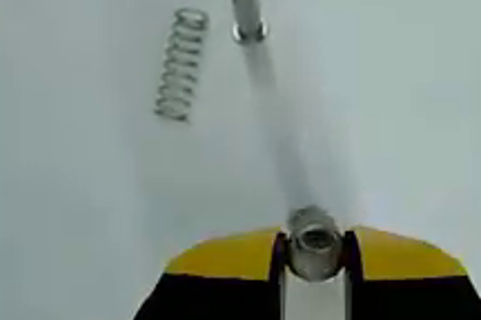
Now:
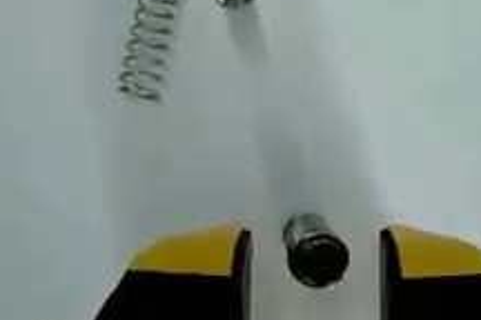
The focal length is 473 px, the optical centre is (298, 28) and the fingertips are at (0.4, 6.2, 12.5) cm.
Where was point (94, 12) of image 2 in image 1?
[128, 47]
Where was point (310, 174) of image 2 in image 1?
[313, 185]
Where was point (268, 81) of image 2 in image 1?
[279, 105]
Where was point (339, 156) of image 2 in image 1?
[338, 170]
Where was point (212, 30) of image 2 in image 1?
[231, 63]
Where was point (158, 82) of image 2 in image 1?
[187, 107]
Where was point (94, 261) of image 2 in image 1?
[128, 266]
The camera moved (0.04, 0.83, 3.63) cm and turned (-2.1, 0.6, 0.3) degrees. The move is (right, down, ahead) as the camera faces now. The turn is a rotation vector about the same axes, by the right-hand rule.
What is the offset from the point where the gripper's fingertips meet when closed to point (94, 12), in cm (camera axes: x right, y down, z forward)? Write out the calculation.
In image 1: (128, 47)
Lens distortion: too large to triangulate
Estimated depth ≈ 18.2 cm
Right of the camera ≈ -8.4 cm
Down from the camera ≈ -0.7 cm
Offset = (right, down, depth) - fingertips = (-8.4, -0.7, 18.2) - (0.4, 6.2, 12.5) = (-8.8, -6.9, 5.7) cm
Between the fingers? no
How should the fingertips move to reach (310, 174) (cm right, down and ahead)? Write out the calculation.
In image 1: (313, 185)
Lens distortion: small
Corrected for the turn = (313, 185) rotated by (2.1, -0.6, -0.3) degrees = (309, 166)
Disparity in y = 166 - 174 = -8 px, too small to triangulate
Estimated depth ≈ 16.6 cm
Right of the camera ≈ 0.4 cm
Down from the camera ≈ 5.3 cm
Offset = (right, down, depth) - fingertips = (0.4, 5.3, 16.6) - (0.4, 6.2, 12.5) = (0.0, -0.9, 4.1) cm
Between the fingers? no
